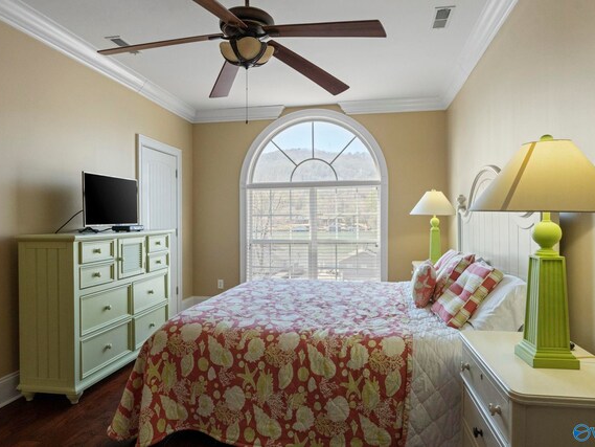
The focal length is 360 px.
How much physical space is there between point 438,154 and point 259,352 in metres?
3.47

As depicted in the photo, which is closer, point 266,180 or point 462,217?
point 462,217

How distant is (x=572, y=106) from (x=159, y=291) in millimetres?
3360

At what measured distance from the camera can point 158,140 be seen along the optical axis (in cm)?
417

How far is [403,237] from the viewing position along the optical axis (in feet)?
14.3

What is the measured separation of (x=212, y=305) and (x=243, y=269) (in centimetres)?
241

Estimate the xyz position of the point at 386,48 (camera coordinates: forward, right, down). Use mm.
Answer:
(3045, 760, -1493)

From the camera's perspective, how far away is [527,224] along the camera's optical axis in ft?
6.13

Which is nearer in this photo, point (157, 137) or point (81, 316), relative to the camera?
point (81, 316)

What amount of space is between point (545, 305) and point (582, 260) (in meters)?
0.46

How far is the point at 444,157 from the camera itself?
428cm

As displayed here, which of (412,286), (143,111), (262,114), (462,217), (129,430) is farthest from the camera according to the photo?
(262,114)

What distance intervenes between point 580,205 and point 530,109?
1135 millimetres

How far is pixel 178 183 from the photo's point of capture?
456 cm

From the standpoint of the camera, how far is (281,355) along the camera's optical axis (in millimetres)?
1777

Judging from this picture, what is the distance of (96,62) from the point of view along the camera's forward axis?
10.5ft

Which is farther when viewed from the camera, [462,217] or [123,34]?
[462,217]

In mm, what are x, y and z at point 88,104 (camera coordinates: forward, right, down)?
(3185, -1848, -1054)

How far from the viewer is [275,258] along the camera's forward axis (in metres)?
4.75

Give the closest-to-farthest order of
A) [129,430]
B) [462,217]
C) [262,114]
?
[129,430] < [462,217] < [262,114]

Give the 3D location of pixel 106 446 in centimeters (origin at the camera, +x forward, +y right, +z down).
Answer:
(199, -106, 123)

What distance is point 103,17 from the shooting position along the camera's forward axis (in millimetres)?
2579

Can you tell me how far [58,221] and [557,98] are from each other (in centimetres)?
339
